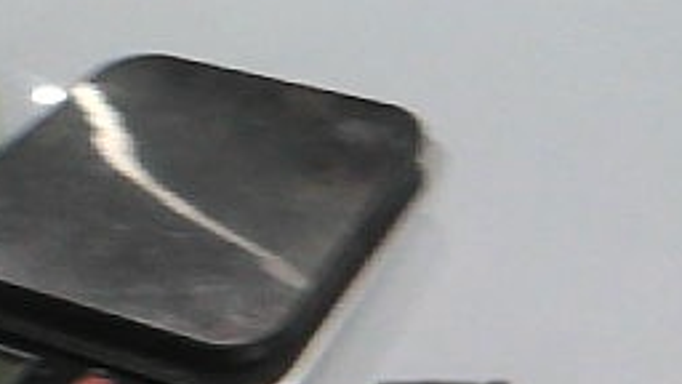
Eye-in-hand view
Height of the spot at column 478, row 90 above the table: 0.0 inches.
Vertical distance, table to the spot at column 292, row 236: 1.5 inches.
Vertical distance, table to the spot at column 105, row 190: 1.6 inches.
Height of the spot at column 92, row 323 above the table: 1.3 inches.
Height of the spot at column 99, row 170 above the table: 1.5 inches.
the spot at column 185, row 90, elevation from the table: 1.6 inches.
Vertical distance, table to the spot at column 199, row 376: 1.0 inches.
